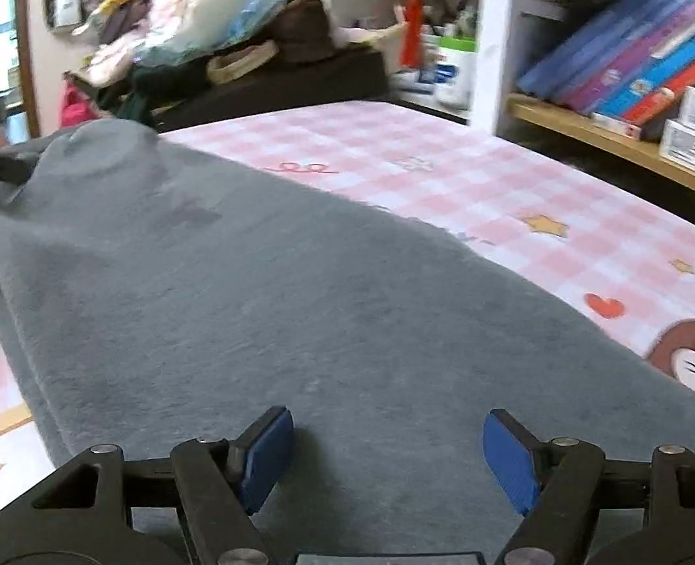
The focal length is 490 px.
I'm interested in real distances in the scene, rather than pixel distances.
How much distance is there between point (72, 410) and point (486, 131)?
507 millimetres

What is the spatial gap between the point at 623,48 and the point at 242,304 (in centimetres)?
50.2

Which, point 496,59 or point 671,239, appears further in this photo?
point 496,59

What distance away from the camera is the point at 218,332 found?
0.527 ft

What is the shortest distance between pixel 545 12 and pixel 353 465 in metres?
0.552

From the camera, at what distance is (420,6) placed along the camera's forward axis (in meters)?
0.573

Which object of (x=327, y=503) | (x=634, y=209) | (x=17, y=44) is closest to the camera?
(x=327, y=503)

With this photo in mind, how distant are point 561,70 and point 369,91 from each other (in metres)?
0.277

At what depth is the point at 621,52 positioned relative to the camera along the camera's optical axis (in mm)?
431

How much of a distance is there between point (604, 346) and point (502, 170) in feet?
1.030

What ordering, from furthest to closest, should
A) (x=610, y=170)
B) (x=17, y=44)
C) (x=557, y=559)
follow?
1. (x=17, y=44)
2. (x=610, y=170)
3. (x=557, y=559)

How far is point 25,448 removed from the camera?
15.4 centimetres

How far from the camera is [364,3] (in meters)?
0.802

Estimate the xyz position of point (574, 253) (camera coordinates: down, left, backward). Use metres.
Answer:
(-0.020, -0.147, -0.292)

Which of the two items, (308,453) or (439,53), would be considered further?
(439,53)

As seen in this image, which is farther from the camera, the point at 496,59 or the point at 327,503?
the point at 496,59

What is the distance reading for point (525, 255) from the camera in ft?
0.938

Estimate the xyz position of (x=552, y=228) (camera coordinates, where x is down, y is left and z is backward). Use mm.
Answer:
(-40, -145, -323)

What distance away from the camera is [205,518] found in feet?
0.213

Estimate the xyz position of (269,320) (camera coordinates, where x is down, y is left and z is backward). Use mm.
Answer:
(13, 26, -162)

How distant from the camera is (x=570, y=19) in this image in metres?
0.484

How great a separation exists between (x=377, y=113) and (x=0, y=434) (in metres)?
0.529

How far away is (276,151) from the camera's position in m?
0.440
